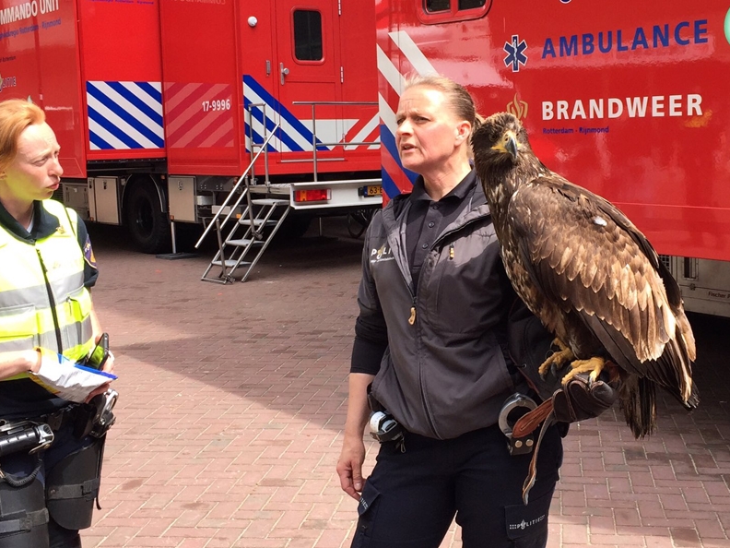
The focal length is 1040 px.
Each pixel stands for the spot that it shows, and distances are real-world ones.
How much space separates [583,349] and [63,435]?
1502mm

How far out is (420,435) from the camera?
2.68 meters

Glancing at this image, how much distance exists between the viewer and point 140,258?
14736 mm

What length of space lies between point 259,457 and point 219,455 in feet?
0.77

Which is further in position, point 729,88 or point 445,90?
point 729,88

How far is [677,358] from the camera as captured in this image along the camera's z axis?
2.40 m

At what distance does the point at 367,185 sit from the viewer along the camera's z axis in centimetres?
1277

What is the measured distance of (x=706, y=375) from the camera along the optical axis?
7.18 metres

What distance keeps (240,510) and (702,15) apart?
3.32 metres

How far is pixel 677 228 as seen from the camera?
17.8 feet

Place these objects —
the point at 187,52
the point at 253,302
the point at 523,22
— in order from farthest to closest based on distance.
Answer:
the point at 187,52 > the point at 253,302 > the point at 523,22

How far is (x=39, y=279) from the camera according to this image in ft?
9.31

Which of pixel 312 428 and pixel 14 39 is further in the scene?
pixel 14 39

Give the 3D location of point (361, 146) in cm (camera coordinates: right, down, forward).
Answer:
(-4, -162, 1318)

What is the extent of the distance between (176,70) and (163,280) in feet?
9.17

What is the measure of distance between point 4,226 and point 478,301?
4.35ft

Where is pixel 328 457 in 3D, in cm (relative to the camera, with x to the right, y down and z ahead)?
(-20, 100, 566)

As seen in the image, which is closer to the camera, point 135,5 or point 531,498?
point 531,498

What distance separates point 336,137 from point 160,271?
2.86m

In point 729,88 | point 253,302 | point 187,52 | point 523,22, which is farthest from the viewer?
point 187,52

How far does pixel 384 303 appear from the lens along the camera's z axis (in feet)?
8.99

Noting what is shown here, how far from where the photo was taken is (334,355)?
819cm

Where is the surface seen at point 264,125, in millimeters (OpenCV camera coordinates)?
(-1186, -1765, 12240)
